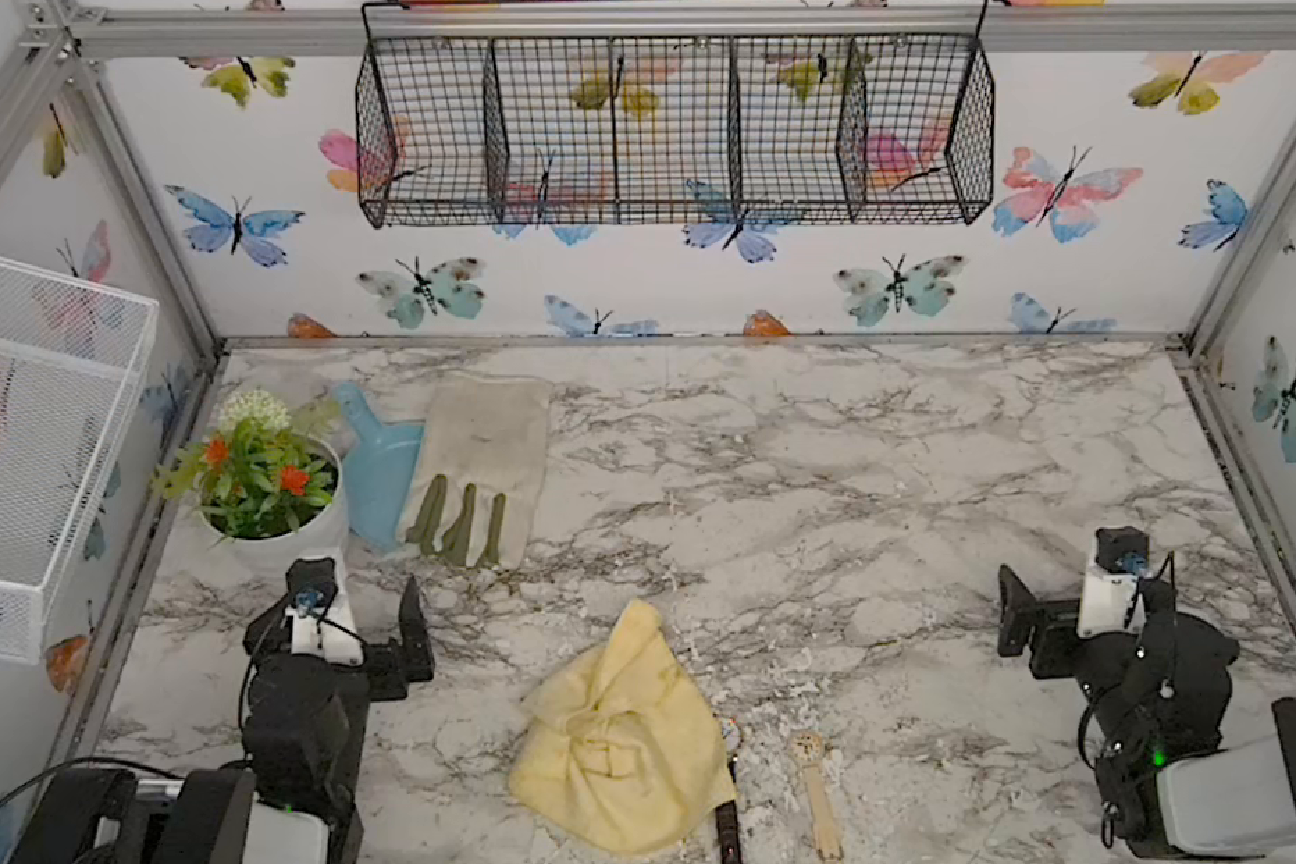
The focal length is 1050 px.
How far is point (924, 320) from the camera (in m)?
1.252
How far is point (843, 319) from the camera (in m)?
1.252
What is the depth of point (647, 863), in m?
0.860
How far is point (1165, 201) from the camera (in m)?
1.124
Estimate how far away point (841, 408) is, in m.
1.170
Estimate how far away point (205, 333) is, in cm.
123.3
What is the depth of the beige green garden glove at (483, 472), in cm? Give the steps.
Real size ≈ 11.9 cm
Edge pixels: (426, 465), (540, 478)
Size in the image = √((540 − 426)² + (478 − 465)²) = 115 px
Depth = focal length × real size / size in the image = 1050 × 11.9 / 115 = 108.7 cm
